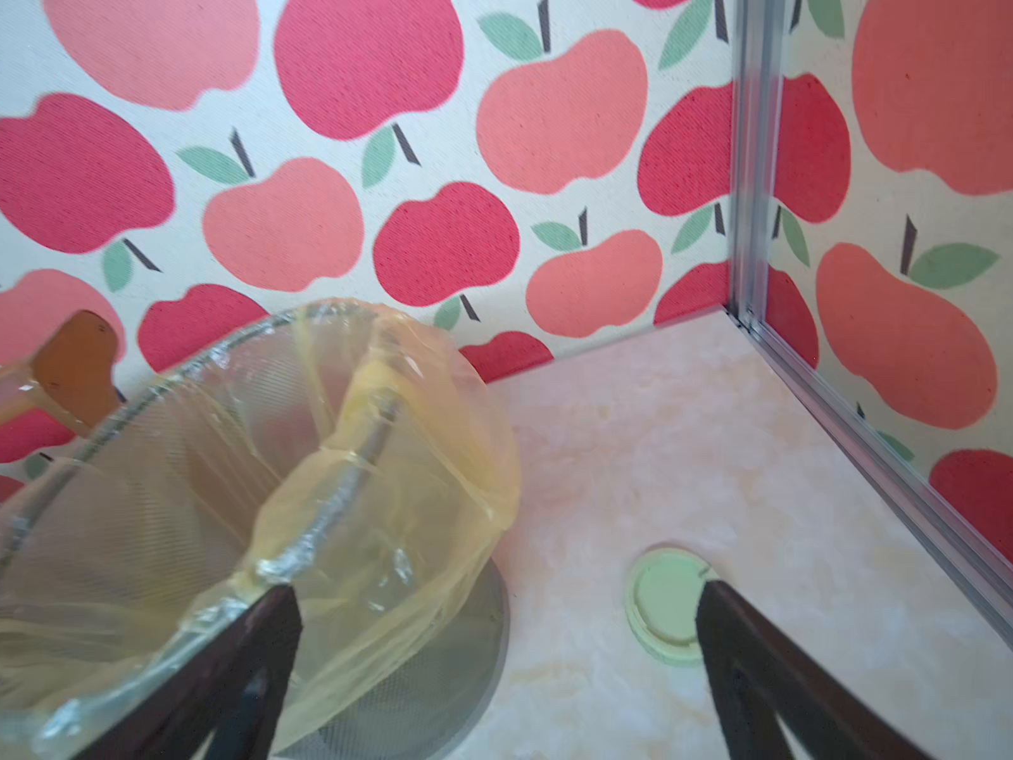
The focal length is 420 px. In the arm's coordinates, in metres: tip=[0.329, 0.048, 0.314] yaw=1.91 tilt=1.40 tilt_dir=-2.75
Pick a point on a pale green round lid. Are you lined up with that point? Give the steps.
Pale green round lid: at (668, 576)
Going straight down, the gripper lands: below the image
Gap right in the image ≈ 0.059 m
Gap up in the image ≈ 0.147 m
Image right, in the arm's axes = (cos(yaw), sin(yaw)) = (cos(1.91), sin(1.91)) = (-0.333, 0.943)
Image up, in the arm's axes = (-sin(yaw), cos(yaw)) = (-0.943, -0.333)
Move = gap right × image right + gap up × image up = 0.059 × (-0.333, 0.943) + 0.147 × (-0.943, -0.333) = (-0.158, 0.007) m
Goal = tip + move = (0.329, 0.048) + (-0.158, 0.007) = (0.171, 0.055) m
Distance to move = √((-0.158)² + 0.007²) = 0.158 m
Lined up (within 0.02 m)? 0.158 ≥ 0.02, so no
